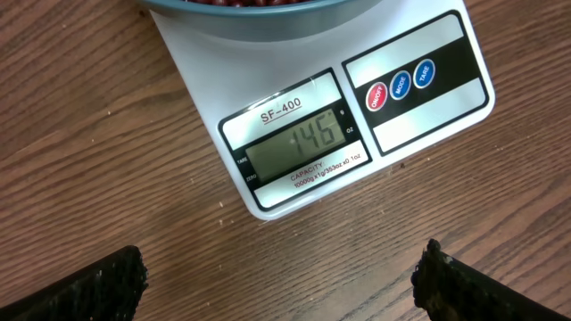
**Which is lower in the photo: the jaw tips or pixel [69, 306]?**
pixel [69, 306]

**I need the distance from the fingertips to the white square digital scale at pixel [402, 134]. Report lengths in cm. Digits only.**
10.4

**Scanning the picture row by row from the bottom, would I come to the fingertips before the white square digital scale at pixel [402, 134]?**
yes

